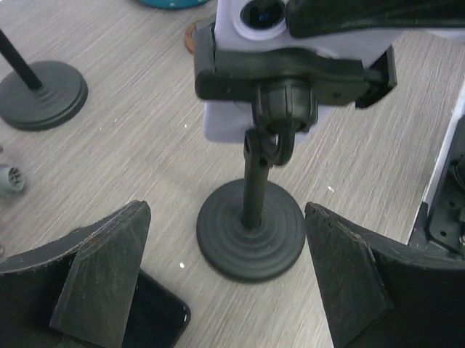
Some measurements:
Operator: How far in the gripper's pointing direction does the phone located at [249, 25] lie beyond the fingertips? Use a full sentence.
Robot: The fingertips would come level with the phone located at [249, 25] after a forward move of 2.7 cm.
